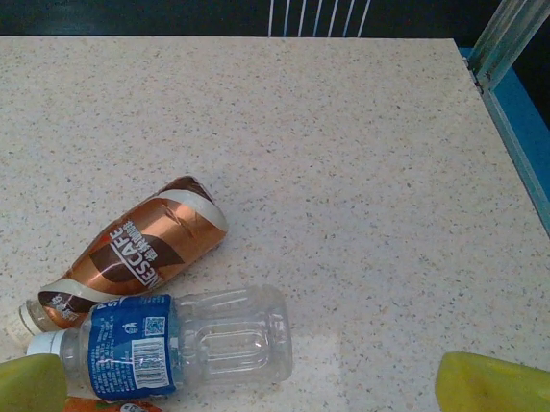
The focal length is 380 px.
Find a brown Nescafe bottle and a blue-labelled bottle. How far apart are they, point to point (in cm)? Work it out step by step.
Brown Nescafe bottle: at (149, 245), depth ≈ 25.3 cm
Blue-labelled bottle: at (140, 346), depth ≈ 21.4 cm
Gap in the image plane ≈ 5.6 cm
Depth gap = 25.3 - 21.4 = 3.9 cm
Total distance = sqrt(gap in the image plane^2 + depth gap^2) = sqrt(5.6^2 + 3.9^2) = 6.8 cm
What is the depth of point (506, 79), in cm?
45.8
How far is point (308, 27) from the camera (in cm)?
45.3
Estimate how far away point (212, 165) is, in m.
0.358
